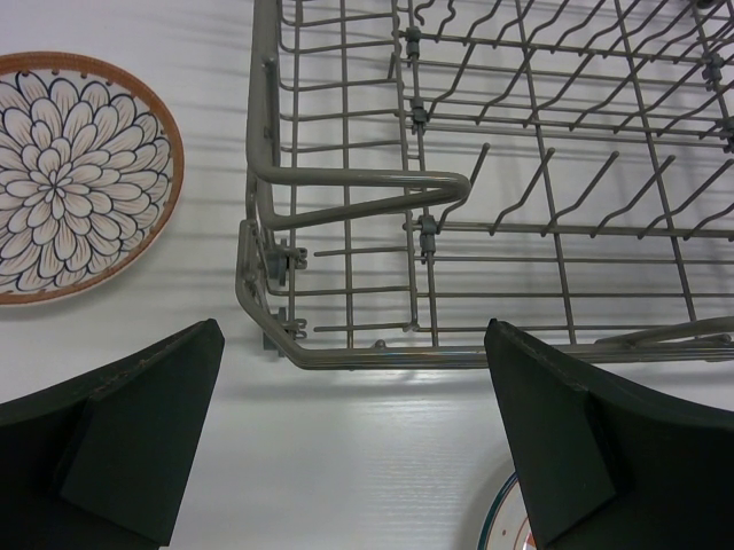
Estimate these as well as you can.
What about the flower-patterned plate located at (93, 149), within 600 mm of the jaw tips? Return a boolean. Answer: True
Q: how far are the fingertips from the dish rack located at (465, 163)? Answer in millimetres. Answer: About 293 mm
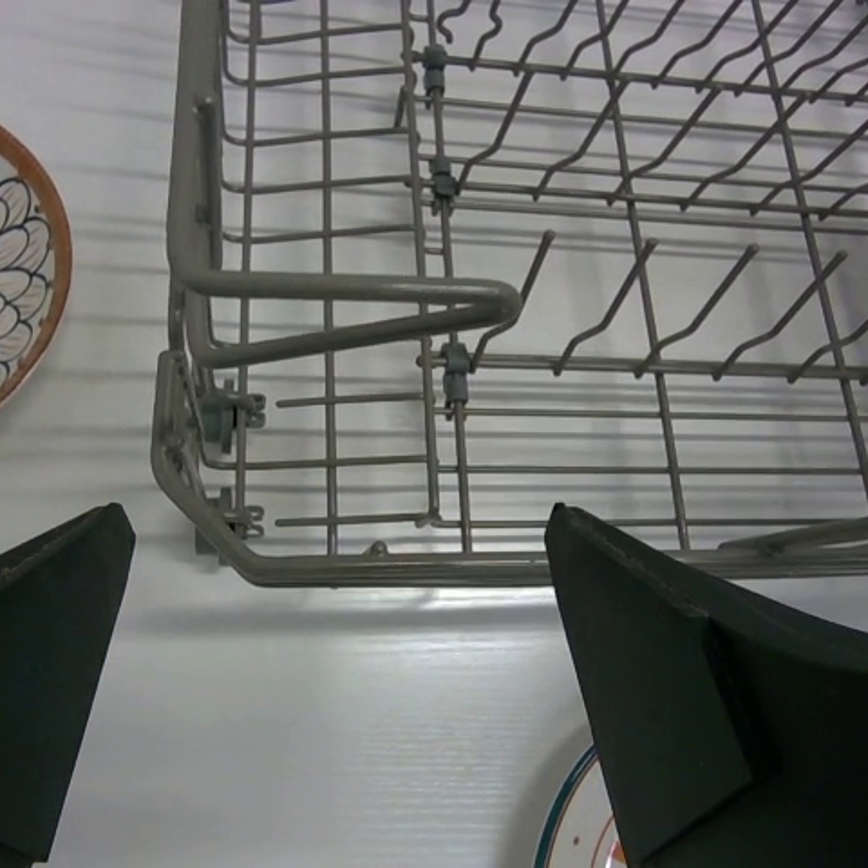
What about the dish rack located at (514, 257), within 140 mm of the jaw tips? Return a boolean. Answer: False
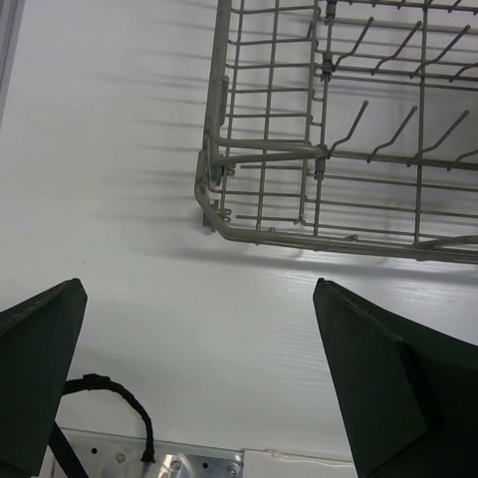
What about the dish rack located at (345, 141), within 800 mm of the jaw tips? Return a boolean. Answer: True
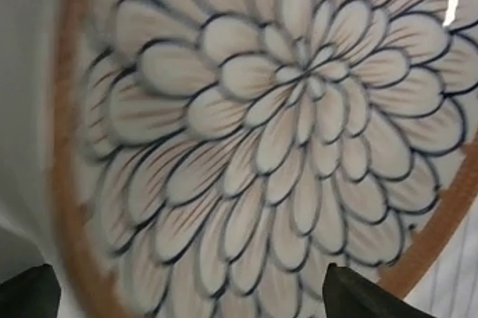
What about the flower-patterned plate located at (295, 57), within 100 mm of the jaw tips? Return a boolean. Answer: True
